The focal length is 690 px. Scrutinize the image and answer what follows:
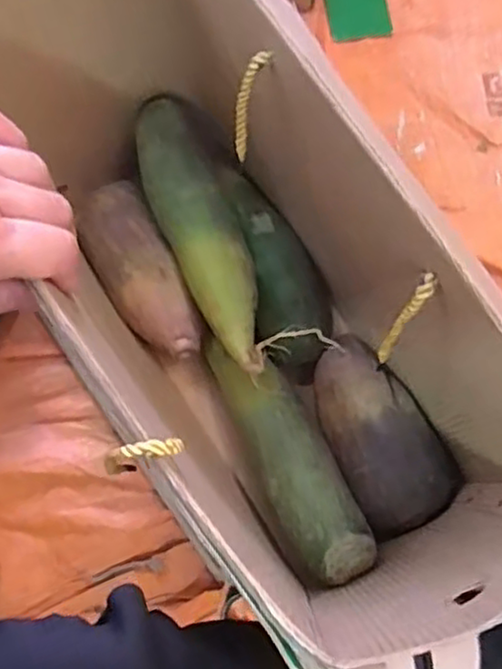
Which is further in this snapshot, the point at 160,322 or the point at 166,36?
the point at 160,322

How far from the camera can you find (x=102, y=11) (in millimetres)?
416

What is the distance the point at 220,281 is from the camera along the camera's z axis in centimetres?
45.8

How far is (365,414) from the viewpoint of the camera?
0.461m

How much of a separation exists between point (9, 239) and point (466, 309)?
0.618ft

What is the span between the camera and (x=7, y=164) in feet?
0.972

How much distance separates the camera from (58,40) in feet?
1.410

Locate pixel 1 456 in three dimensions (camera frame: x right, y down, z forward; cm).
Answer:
(-22.4, 11.0, 61.8)

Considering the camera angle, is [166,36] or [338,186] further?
[166,36]

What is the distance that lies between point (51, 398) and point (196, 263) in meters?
0.257

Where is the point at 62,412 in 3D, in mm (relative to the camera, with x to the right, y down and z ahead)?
(-175, 73, 639)

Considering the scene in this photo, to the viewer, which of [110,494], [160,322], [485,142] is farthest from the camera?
[485,142]

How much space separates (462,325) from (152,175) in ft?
0.842

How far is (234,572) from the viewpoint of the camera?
0.261 meters

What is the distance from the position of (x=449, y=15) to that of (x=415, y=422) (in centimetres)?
49.2

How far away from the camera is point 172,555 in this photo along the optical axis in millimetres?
598

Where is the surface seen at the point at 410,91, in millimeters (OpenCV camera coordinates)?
(165, -249, 716)

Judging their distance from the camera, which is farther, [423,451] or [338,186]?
[423,451]

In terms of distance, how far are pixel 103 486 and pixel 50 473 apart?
0.049m

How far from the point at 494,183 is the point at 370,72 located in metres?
0.178

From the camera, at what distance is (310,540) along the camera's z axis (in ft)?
1.404

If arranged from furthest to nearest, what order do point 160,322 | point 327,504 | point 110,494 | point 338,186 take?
1. point 110,494
2. point 160,322
3. point 327,504
4. point 338,186

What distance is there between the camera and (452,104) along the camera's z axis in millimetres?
706
